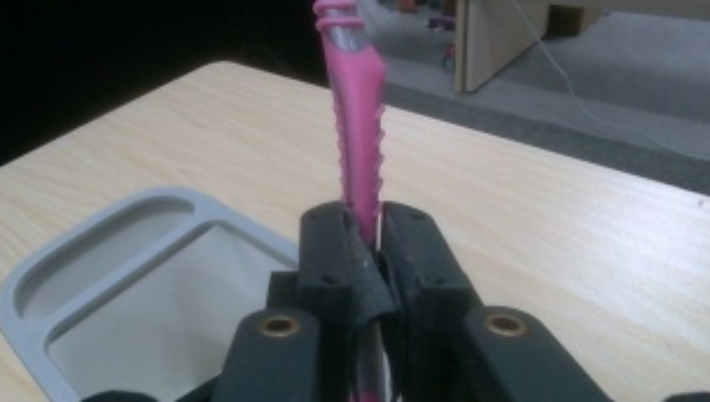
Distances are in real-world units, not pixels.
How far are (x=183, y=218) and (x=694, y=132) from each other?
5.537ft

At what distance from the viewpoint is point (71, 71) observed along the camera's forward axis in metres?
0.606

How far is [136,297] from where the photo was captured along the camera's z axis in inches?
6.58

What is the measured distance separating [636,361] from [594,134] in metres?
1.445

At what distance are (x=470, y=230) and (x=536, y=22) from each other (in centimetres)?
190.1

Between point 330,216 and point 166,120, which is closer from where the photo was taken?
point 330,216

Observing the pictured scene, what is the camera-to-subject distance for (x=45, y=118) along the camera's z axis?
0.593 metres

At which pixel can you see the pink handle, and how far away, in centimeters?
(358, 141), 9.3 centimeters

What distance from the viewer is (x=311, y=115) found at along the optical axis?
0.458 metres

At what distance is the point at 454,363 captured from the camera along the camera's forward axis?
7.5 centimetres

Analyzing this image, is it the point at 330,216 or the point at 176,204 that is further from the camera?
the point at 176,204

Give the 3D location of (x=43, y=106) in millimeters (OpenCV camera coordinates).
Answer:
(-378, -115, 586)

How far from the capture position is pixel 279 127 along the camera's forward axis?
0.448 metres

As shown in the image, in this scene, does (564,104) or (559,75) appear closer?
(564,104)

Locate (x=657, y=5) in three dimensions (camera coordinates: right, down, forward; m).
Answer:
(0.755, -0.490, 1.342)

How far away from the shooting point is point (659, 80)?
1755mm

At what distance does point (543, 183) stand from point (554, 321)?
0.118 meters

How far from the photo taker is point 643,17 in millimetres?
2159

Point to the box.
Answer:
[110,269]
